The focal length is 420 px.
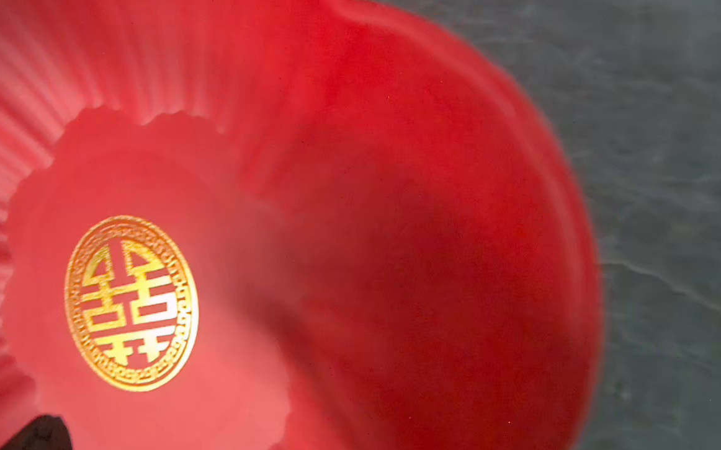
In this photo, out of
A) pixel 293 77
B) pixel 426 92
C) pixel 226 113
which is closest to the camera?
pixel 426 92

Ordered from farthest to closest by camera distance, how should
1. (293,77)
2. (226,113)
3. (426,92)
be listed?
(226,113), (293,77), (426,92)

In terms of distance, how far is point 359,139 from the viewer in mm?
92

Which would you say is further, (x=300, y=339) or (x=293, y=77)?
(x=300, y=339)

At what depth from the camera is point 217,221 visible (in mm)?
130

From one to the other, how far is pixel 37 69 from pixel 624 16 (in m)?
0.173

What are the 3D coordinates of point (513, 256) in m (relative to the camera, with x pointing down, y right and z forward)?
(0.004, 0.024, 0.077)

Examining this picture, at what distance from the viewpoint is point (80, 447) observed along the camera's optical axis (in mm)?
146

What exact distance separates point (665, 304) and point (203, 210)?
0.398 ft

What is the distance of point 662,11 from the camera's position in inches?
4.32

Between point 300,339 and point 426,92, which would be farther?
point 300,339

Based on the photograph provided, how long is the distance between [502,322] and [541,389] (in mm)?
11

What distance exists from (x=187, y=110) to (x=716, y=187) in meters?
0.135

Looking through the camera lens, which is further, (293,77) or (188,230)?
(188,230)

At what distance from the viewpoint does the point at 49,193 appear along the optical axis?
0.141m

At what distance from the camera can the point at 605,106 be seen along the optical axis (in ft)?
0.371

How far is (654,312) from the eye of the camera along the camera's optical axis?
0.380ft

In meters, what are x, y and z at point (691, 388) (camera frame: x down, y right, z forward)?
(0.034, 0.071, 0.116)

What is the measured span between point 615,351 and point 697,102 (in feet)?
0.183

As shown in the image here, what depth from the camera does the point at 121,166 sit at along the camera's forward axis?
134mm

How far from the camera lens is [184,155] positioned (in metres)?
0.130

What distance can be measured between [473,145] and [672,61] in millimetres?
66

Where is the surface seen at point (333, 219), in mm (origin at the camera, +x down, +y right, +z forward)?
(-1, -8, 111)
